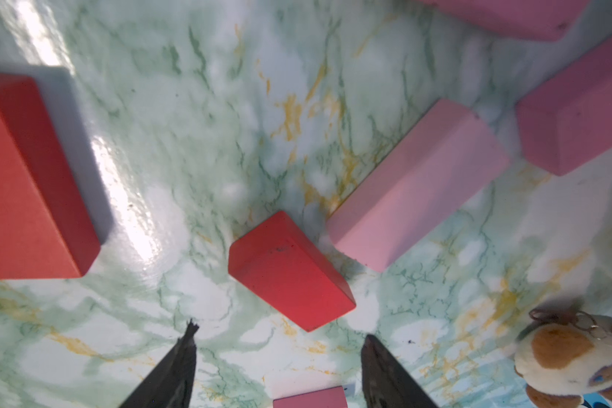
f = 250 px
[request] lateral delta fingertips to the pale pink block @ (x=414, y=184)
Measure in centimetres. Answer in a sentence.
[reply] Seen from the wrist camera, the pale pink block @ (x=414, y=184) is offset from the fingertips by 5 centimetres right.
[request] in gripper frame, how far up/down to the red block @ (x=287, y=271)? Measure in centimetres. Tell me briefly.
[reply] It's 2 centimetres up.
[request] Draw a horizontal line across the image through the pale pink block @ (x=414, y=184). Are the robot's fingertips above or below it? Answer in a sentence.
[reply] In the image, the robot's fingertips are below the pale pink block @ (x=414, y=184).
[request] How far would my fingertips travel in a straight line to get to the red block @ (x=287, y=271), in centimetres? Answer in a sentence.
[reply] The gap from the gripper tips to the red block @ (x=287, y=271) is around 3 centimetres.
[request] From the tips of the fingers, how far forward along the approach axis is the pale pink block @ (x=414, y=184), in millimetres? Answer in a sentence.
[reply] Projected onto the approach axis, the distance from the fingertips to the pale pink block @ (x=414, y=184) comes to 15 millimetres.
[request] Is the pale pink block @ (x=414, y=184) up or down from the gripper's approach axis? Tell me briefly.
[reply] Shift up.
